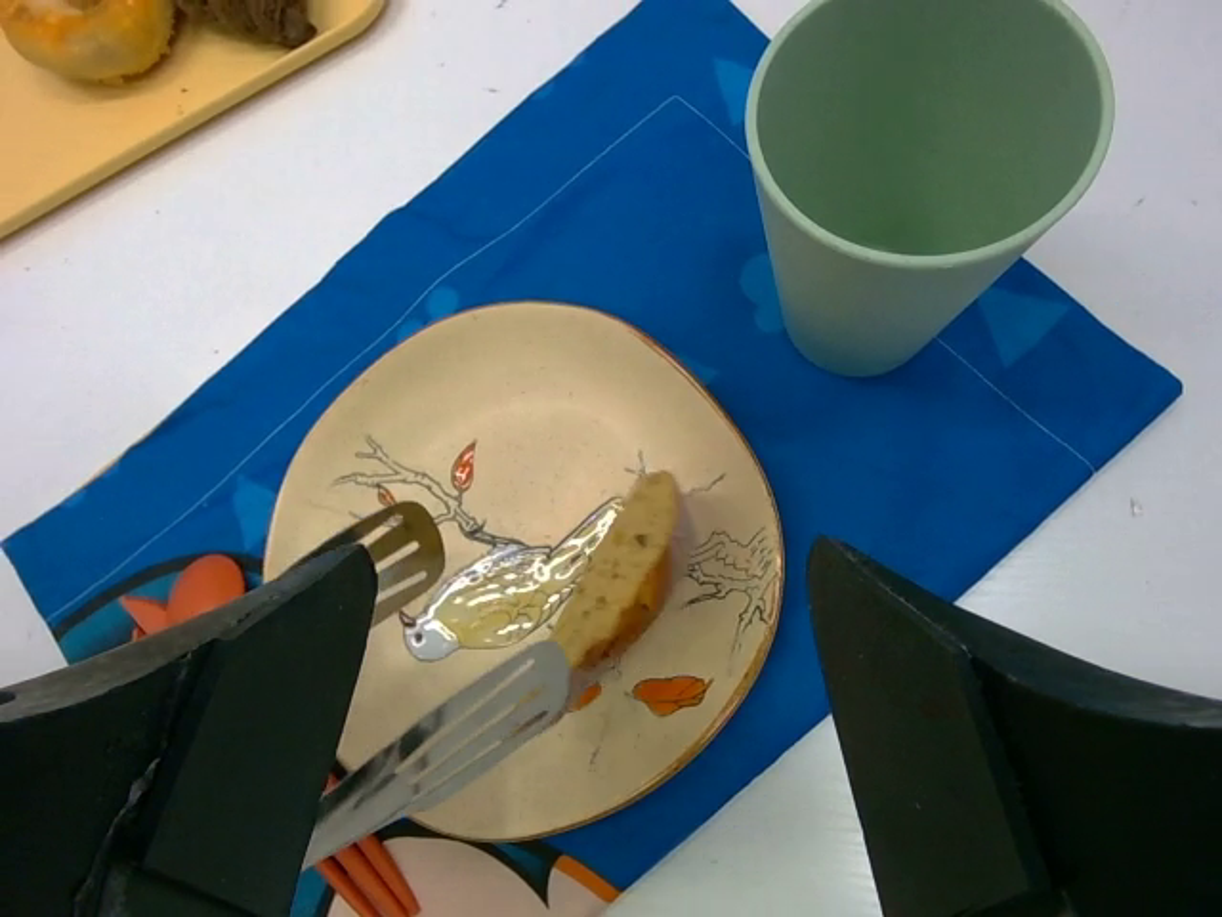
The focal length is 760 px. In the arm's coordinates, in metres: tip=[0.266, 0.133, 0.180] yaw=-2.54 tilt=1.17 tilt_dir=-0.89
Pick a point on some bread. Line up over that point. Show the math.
Bread: pixel (617, 600)
Going straight down, the gripper lands at: (675, 619)
Error right in the picture ≈ -0.016 m
Error up in the picture ≈ 0.005 m
Picture right, in the arm's axes = (cos(yaw), sin(yaw)) = (cos(-2.54), sin(-2.54)) = (-0.824, -0.566)
Picture up, in the arm's axes = (-sin(yaw), cos(yaw)) = (0.566, -0.824)
Move = error right × picture right + error up × picture up = -0.016 × (-0.824, -0.566) + 0.005 × (0.566, -0.824) = (0.016, 0.005) m
Target = tip + move = (0.266, 0.133) + (0.016, 0.005) = (0.282, 0.138) m
Length of the move = √(0.016² + 0.005²) = 0.017 m
Lined up before moving (within 0.02 m)? 0.017 < 0.02, so yes
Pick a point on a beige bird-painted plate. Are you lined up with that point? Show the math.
Beige bird-painted plate: pixel (516, 415)
Going straight down, the gripper lands at: (675, 619)
Error right in the picture ≈ -0.062 m
Error up in the picture ≈ 0.083 m
Picture right, in the arm's axes = (cos(yaw), sin(yaw)) = (cos(-2.54), sin(-2.54)) = (-0.824, -0.566)
Picture up, in the arm's axes = (-sin(yaw), cos(yaw)) = (0.566, -0.824)
Move = error right × picture right + error up × picture up = -0.062 × (-0.824, -0.566) + 0.083 × (0.566, -0.824) = (0.098, -0.033) m
Target = tip + move = (0.266, 0.133) + (0.098, -0.033) = (0.364, 0.100) m
Length of the move = √(0.098² + (-0.033)²) = 0.103 m
Lined up (within 0.02 m)? 0.103 ≥ 0.02, so no
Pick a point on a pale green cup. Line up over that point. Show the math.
Pale green cup: pixel (927, 132)
Going straight down, the gripper lands at: (675, 619)
Error right in the picture ≈ 0.097 m
Error up in the picture ≈ 0.148 m
Picture right, in the arm's axes = (cos(yaw), sin(yaw)) = (cos(-2.54), sin(-2.54)) = (-0.824, -0.566)
Picture up, in the arm's axes = (-sin(yaw), cos(yaw)) = (0.566, -0.824)
Move = error right × picture right + error up × picture up = 0.097 × (-0.824, -0.566) + 0.148 × (0.566, -0.824) = (0.004, -0.177) m
Target = tip + move = (0.266, 0.133) + (0.004, -0.177) = (0.270, -0.044) m
Length of the move = √(0.004² + (-0.177)²) = 0.177 m
Lined up before moving (within 0.02 m)? 0.177 ≥ 0.02, so no
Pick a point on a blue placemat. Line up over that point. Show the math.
Blue placemat: pixel (608, 199)
Going straight down, the gripper lands at: (675, 619)
Error right in the picture ≈ -0.022 m
Error up in the picture ≈ 0.183 m
Picture right, in the arm's axes = (cos(yaw), sin(yaw)) = (cos(-2.54), sin(-2.54)) = (-0.824, -0.566)
Picture up, in the arm's axes = (-sin(yaw), cos(yaw)) = (0.566, -0.824)
Move = error right × picture right + error up × picture up = -0.022 × (-0.824, -0.566) + 0.183 × (0.566, -0.824) = (0.122, -0.138) m
Target = tip + move = (0.266, 0.133) + (0.122, -0.138) = (0.388, -0.005) m
Length of the move = √(0.122² + (-0.138)²) = 0.184 m
Lined up before moving (within 0.02 m)? 0.184 ≥ 0.02, so no
